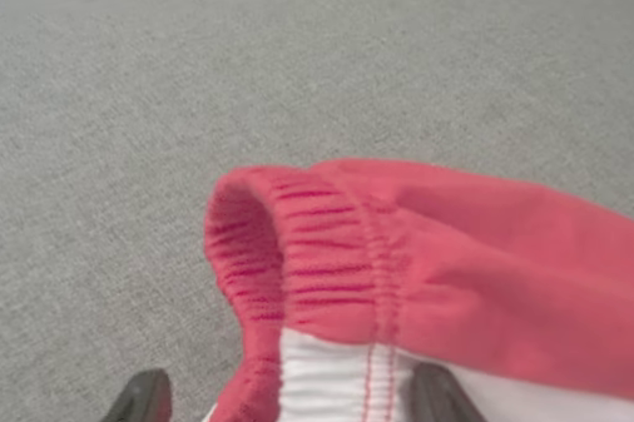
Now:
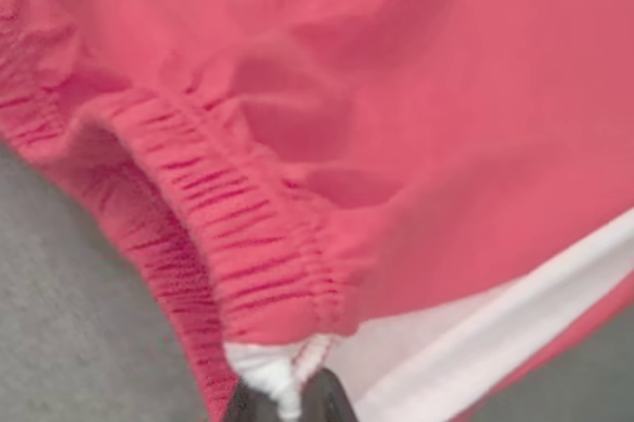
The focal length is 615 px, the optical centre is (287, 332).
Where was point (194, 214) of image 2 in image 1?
moved
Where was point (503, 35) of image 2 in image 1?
out of view
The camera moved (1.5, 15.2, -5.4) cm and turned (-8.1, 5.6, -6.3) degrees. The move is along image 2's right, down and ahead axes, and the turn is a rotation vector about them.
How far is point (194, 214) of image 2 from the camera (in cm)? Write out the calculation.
Match in image 1: it moved, so can't triangulate
Depth by eye: about 11.2 cm
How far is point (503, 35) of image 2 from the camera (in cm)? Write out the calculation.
Match in image 1: out of view, so can't triangulate
Depth by eye: about 21.8 cm
